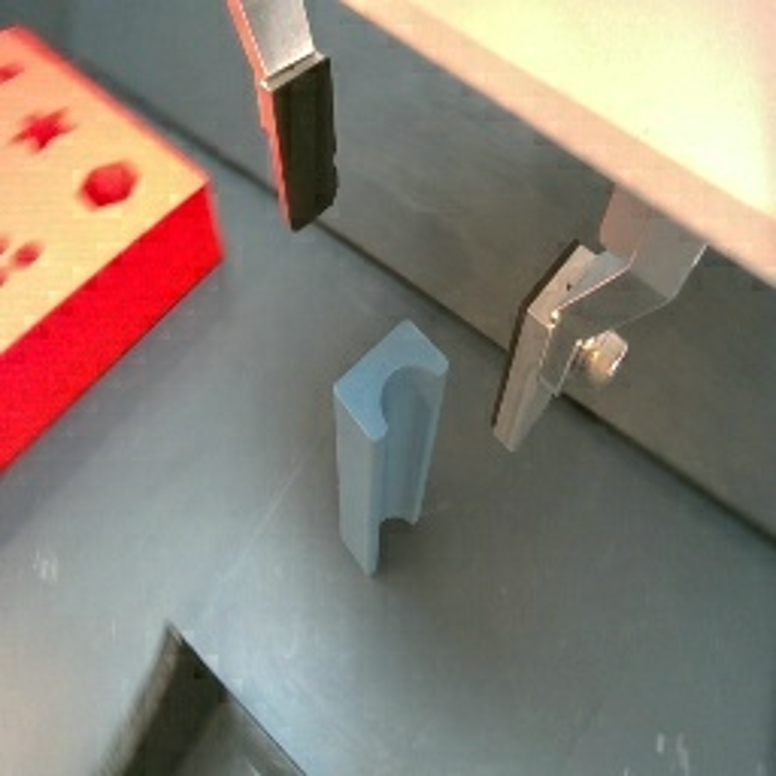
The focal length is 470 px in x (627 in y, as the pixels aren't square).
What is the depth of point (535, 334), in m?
0.110
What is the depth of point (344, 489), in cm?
20.7
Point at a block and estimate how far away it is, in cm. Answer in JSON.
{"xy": [404, 362], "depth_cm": 17.4}
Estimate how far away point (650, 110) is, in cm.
6.5
